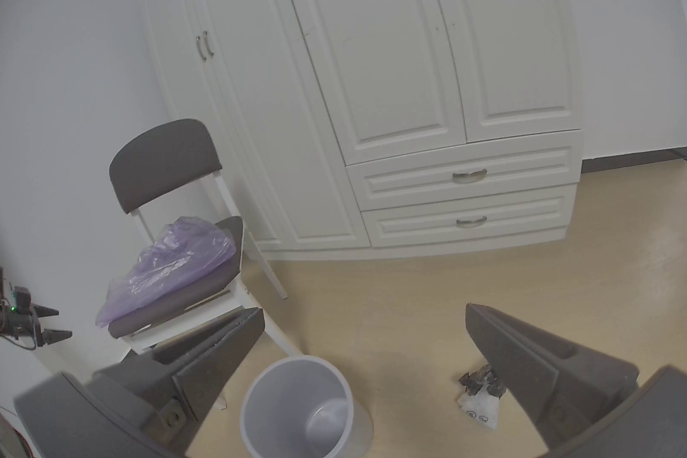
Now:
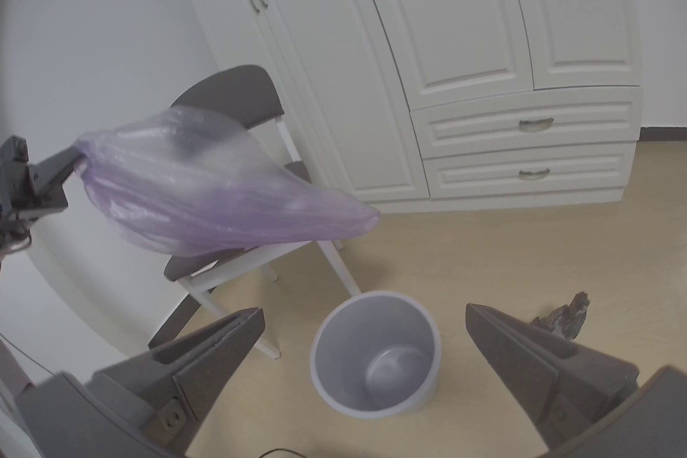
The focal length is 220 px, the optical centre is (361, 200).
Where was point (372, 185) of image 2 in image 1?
[315, 234]
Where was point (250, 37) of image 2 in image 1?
[197, 84]
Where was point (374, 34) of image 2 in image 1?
[310, 90]
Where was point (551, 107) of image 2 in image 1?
[485, 158]
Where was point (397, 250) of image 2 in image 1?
[338, 301]
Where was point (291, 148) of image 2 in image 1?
[229, 203]
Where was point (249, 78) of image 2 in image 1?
[186, 133]
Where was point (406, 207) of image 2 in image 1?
[349, 254]
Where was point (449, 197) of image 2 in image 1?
[390, 245]
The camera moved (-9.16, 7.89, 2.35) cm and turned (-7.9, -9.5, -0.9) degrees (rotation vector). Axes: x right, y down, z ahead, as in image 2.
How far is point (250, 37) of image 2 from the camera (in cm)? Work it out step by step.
Same point in image 1: (197, 84)
Lens distortion: too large to triangulate
Estimated depth ≈ 71.1 cm
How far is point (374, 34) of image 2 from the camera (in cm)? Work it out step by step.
Same point in image 1: (310, 90)
Lens distortion: too large to triangulate
Estimated depth ≈ 58.4 cm
